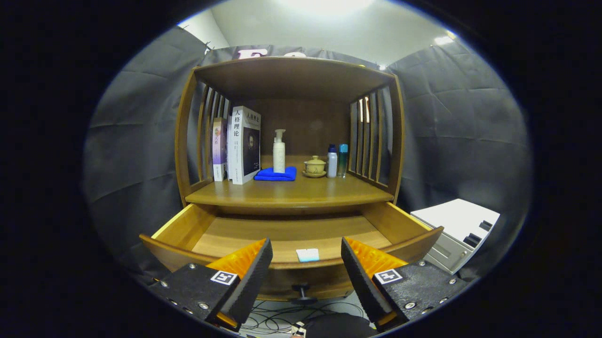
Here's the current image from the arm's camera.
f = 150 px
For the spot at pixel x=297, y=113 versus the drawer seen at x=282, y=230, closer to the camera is the drawer seen at x=282, y=230.
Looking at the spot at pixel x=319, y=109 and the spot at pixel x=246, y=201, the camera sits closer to the spot at pixel x=246, y=201.
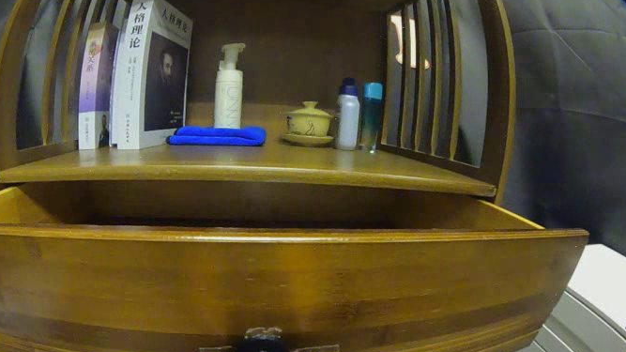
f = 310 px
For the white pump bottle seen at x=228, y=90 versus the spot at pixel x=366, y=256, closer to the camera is the spot at pixel x=366, y=256.
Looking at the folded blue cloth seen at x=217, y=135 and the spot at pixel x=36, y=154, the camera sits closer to the spot at pixel x=36, y=154.
